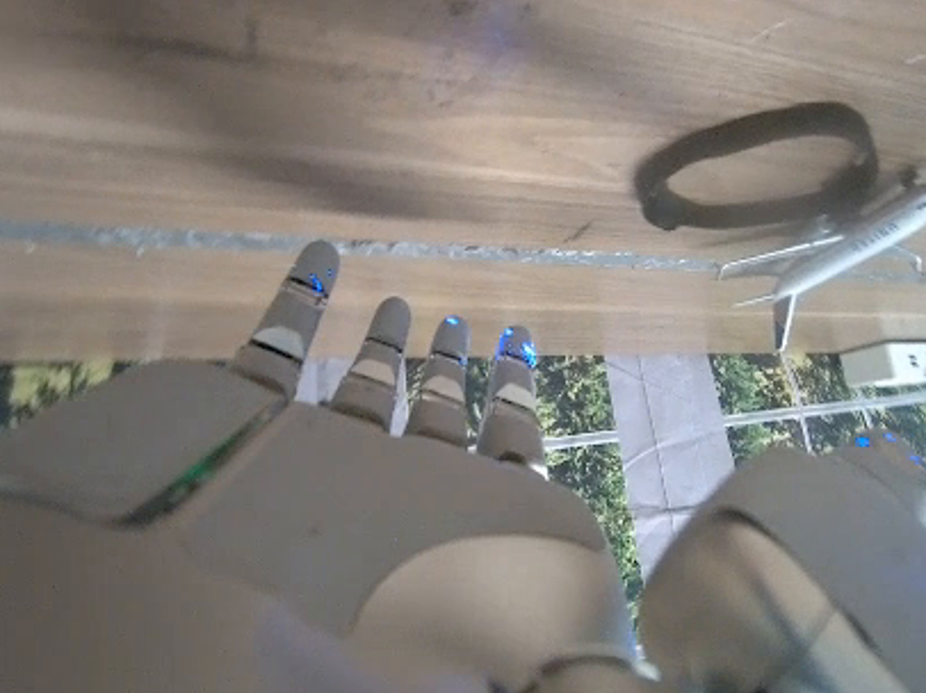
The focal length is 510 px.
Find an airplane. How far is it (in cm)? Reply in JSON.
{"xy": [835, 247], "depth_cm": 27.1}
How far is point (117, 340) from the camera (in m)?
0.372
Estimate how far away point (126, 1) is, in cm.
12.1
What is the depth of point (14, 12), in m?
0.121
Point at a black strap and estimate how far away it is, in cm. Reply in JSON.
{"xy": [819, 117], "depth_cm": 18.7}
